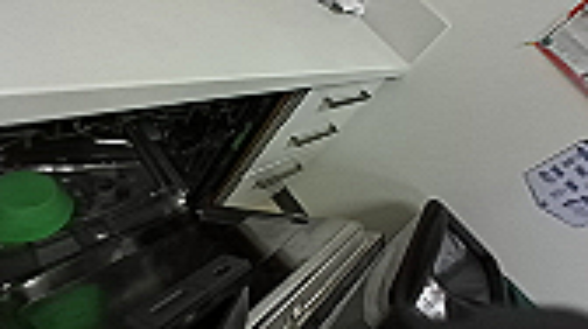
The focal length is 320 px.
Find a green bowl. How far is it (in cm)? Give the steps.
Position in the image: (29, 204)
Opposite edges: (36, 173), (36, 239)
Size in pixels = 239 - 173 = 66 px
True size ~ 17.6 cm
Distance = focal length * true size / size in pixels = 320 * 17.6 / 66 = 85.3 cm
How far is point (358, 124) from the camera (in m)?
1.26
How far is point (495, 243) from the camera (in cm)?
107.6
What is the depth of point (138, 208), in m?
1.08
